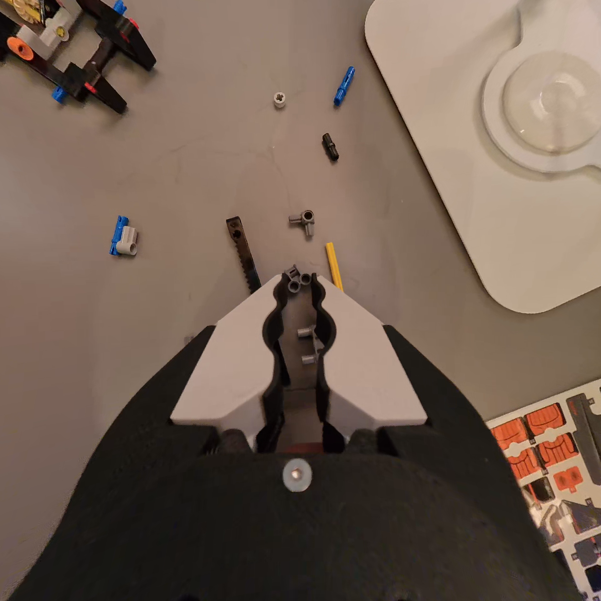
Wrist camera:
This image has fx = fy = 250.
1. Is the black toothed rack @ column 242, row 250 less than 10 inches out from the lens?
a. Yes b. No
a. Yes
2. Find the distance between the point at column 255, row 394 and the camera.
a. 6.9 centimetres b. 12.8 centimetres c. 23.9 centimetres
a. 6.9 centimetres
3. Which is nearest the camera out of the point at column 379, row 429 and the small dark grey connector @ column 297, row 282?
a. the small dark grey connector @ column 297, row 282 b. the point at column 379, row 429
b. the point at column 379, row 429
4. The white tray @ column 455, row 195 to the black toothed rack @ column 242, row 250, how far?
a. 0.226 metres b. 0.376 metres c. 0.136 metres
c. 0.136 metres
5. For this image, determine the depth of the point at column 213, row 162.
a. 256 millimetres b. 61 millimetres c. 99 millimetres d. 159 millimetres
d. 159 millimetres
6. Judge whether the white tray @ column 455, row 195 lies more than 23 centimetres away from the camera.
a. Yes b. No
b. No
